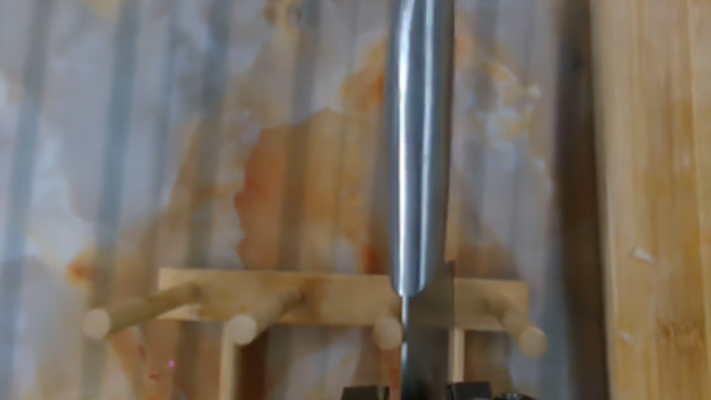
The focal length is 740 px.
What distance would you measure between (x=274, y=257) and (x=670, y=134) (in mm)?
182

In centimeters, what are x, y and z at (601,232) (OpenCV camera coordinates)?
(10.8, 1.4, 31.8)

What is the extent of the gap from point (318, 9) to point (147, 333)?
6.46 inches

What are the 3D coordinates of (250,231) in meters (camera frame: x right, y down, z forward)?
(-0.047, 0.014, 0.339)

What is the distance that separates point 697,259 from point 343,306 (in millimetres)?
152

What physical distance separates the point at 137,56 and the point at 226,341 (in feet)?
0.440

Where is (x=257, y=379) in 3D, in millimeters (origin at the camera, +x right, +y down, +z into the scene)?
(-43, 79, 334)

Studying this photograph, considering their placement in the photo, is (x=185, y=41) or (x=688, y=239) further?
(x=185, y=41)

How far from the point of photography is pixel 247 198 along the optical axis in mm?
340

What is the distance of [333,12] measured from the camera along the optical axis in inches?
13.43

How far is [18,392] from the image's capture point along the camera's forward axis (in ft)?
1.127

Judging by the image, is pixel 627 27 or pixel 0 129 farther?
pixel 0 129

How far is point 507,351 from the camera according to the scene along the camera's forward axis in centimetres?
32.7

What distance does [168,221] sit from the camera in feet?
1.123

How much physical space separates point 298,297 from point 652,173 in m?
0.160

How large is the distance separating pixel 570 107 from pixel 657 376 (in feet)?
0.402

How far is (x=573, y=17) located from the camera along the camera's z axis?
33.2cm

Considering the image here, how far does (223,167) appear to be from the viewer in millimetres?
342

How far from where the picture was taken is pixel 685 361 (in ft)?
0.994

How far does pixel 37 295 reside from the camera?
0.345m
